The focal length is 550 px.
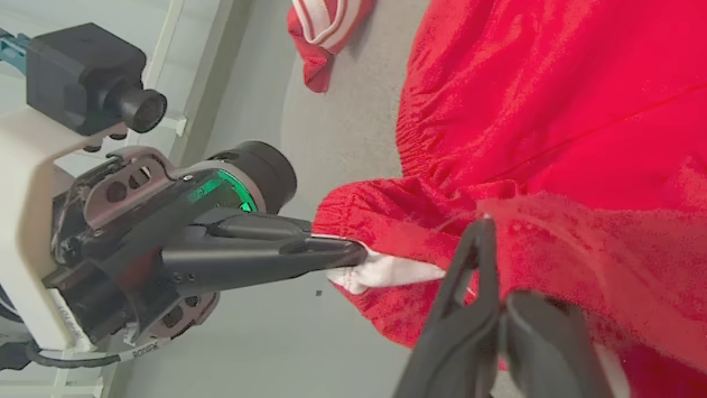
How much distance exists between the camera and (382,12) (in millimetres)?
392

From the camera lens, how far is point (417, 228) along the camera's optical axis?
7.36 inches

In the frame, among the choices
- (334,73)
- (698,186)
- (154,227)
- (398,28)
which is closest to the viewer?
(698,186)

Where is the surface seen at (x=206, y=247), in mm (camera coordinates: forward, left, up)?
(234, 54, -18)

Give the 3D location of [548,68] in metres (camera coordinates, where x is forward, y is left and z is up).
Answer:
(0.193, -0.072, 0.048)

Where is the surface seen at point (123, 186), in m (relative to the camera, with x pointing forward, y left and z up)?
(0.262, 0.094, 0.006)

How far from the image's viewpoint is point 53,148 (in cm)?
22.5

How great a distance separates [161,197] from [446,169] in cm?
12.4

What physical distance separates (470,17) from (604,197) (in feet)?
0.36

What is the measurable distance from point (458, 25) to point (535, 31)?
0.04 meters

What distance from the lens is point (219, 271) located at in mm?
230

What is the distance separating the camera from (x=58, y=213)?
24.2 centimetres

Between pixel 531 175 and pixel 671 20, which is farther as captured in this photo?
pixel 531 175

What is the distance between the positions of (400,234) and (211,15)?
1.80 metres

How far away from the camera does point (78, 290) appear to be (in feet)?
0.77

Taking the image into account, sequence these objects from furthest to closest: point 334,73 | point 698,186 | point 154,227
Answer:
1. point 334,73
2. point 154,227
3. point 698,186

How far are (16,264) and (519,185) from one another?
0.18m

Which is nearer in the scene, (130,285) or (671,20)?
(671,20)

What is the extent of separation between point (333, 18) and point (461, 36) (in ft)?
0.62

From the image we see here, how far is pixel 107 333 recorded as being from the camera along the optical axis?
244mm

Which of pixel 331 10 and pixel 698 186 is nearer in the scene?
pixel 698 186

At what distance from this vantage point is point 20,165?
0.22 metres

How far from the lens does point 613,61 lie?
7.09 inches
